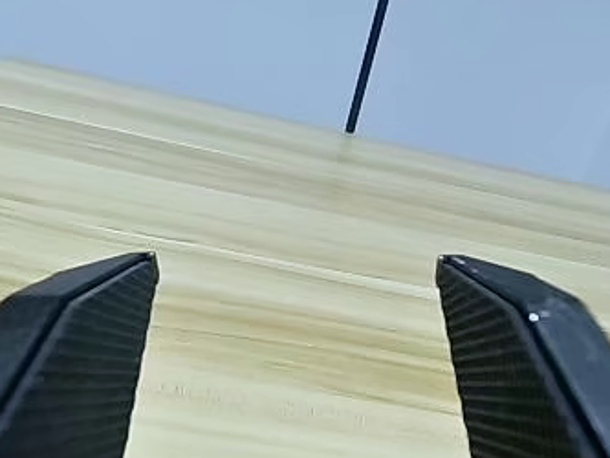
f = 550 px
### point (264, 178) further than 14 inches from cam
Yes.

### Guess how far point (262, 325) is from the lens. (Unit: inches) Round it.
~12 inches.

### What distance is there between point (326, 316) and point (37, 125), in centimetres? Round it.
~37 centimetres.

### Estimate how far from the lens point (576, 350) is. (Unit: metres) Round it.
~0.06 metres.

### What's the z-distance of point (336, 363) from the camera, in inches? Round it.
~12 inches.

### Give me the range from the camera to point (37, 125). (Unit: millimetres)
~536 millimetres.

